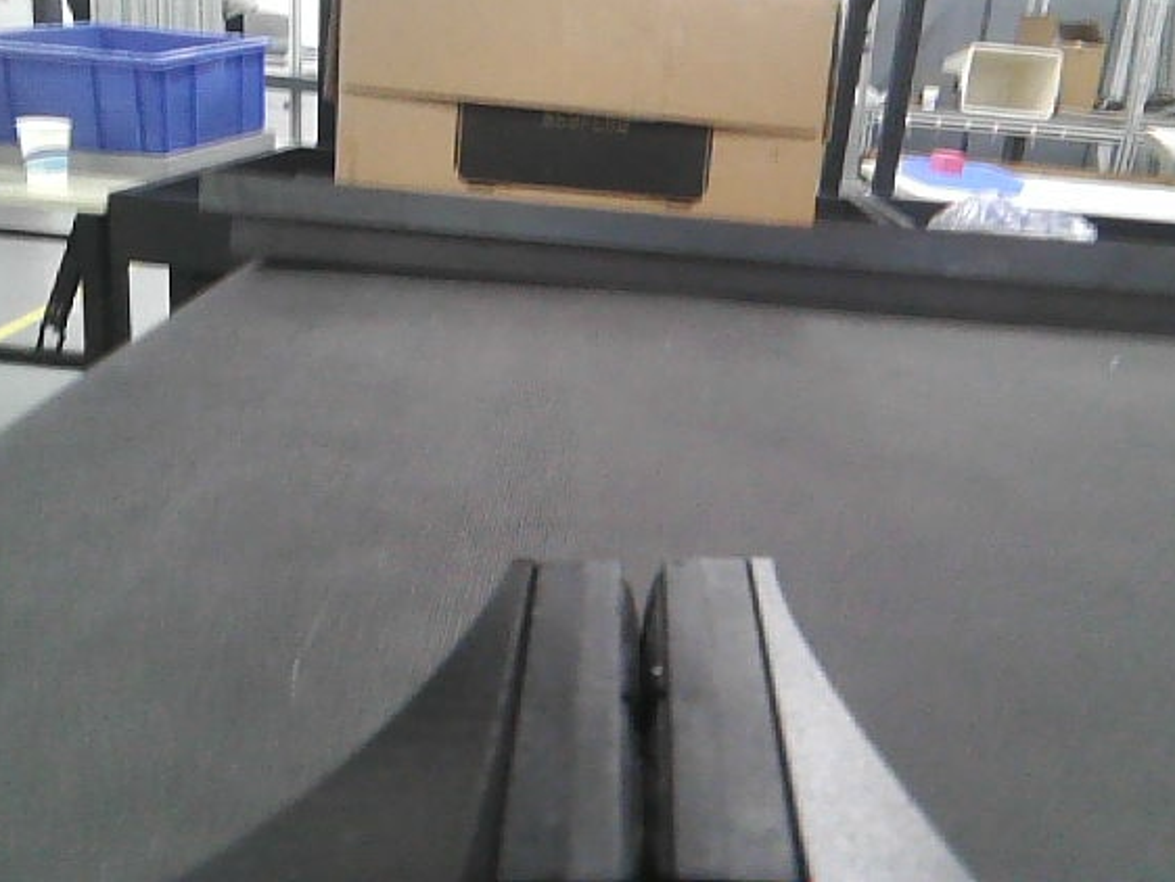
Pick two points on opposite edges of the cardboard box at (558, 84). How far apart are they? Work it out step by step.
Real size: about 46.0 cm
Opposite edges: (339, 63), (825, 110)
Size in the image = sqrt((825 - 339)^2 + (110 - 63)^2) = 488 px
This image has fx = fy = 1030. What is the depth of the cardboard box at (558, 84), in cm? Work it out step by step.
Distance from the camera = focal length * real size / size in the image = 1030 * 46.0 / 488 = 97.1 cm
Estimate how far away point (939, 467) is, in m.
0.645
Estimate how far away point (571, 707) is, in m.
0.088
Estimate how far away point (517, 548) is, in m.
0.505
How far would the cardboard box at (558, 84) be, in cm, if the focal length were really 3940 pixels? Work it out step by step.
Distance from the camera = focal length * real size / size in the image = 3940 * 46.0 / 488 = 371.4 cm
